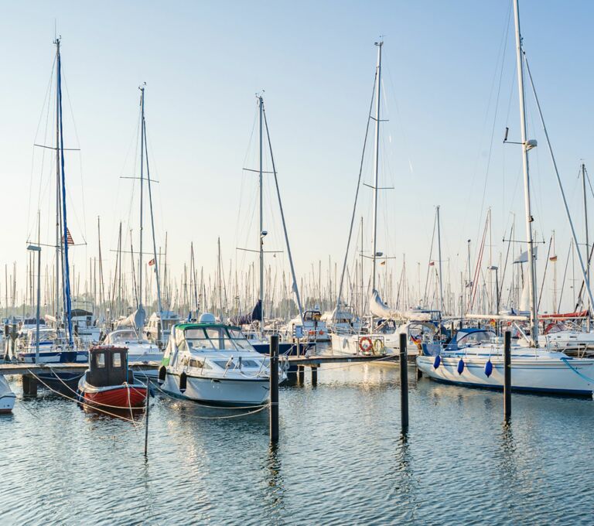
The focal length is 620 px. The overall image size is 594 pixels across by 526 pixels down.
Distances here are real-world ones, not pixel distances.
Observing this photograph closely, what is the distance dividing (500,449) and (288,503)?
818 centimetres

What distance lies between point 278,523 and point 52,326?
50.3 metres

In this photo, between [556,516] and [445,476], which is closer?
[556,516]

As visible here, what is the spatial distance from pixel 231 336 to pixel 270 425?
9.49 meters

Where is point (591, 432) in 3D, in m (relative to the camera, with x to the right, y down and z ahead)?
(10.31, 5.92, 21.84)

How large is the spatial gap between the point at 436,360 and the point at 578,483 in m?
18.5

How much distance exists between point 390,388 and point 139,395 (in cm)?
1456

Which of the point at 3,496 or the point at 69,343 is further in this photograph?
the point at 69,343

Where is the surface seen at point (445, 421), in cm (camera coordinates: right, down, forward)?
(579, 615, 2425)

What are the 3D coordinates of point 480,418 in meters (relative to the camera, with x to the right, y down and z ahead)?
(7.24, 6.14, 24.58)

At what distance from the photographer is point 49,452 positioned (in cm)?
1948

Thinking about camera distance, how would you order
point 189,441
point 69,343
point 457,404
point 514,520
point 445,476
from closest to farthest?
point 514,520
point 445,476
point 189,441
point 457,404
point 69,343

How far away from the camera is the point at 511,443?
20.3m

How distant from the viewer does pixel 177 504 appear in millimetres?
14555

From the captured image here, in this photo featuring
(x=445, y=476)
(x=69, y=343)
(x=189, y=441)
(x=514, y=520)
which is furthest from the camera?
(x=69, y=343)

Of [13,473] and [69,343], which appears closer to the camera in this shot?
[13,473]

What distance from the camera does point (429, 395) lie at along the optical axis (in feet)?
102

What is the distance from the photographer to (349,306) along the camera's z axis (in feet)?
262

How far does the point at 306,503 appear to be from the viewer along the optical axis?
14664 millimetres

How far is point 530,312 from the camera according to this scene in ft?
103

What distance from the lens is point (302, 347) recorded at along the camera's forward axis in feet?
139

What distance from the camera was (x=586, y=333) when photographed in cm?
4316

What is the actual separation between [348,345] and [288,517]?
32.0 metres
